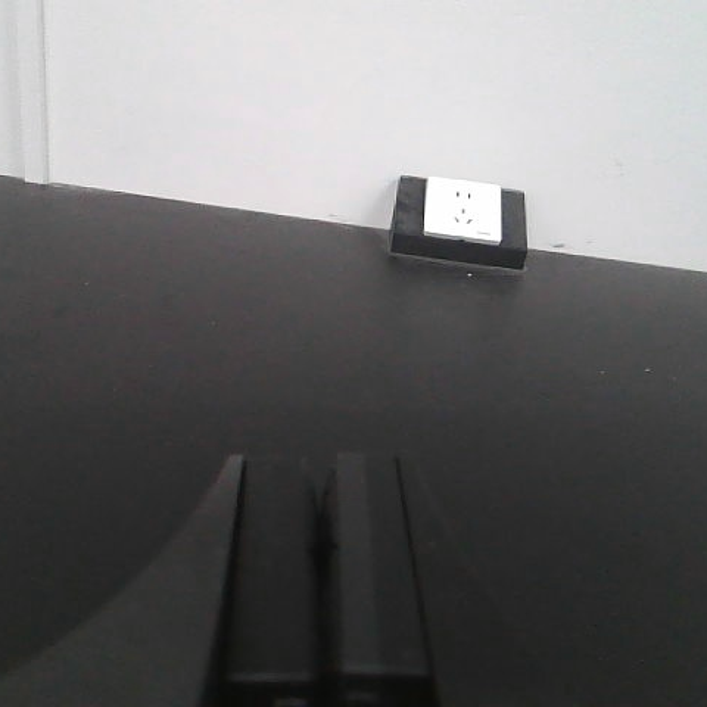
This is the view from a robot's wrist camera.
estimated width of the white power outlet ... 3in
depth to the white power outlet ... 32in
